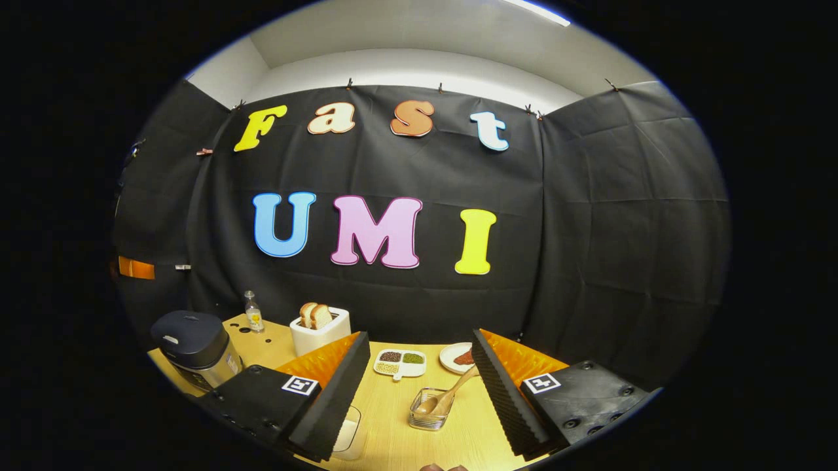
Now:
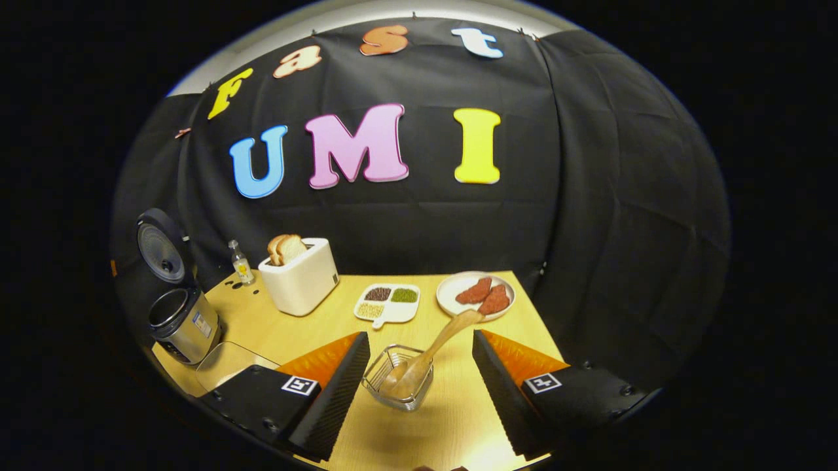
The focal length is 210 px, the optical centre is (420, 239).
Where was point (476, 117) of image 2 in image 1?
[478, 217]
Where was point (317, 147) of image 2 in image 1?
[343, 226]
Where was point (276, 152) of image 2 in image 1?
[302, 218]
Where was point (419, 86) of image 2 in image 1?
[435, 180]
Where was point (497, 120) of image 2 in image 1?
[494, 220]
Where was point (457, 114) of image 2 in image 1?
[463, 214]
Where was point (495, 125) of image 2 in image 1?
[492, 224]
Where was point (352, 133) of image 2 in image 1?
[376, 220]
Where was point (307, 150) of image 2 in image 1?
[332, 226]
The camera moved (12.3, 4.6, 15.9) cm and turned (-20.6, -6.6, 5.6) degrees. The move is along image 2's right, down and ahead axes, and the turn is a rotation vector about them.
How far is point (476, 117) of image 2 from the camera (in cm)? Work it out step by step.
In image 1: (478, 217)
Lens distortion: too large to triangulate
Estimated depth: about 59.9 cm
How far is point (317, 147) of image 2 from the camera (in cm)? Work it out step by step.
In image 1: (343, 226)
Lens distortion: too large to triangulate
Estimated depth: about 59.8 cm
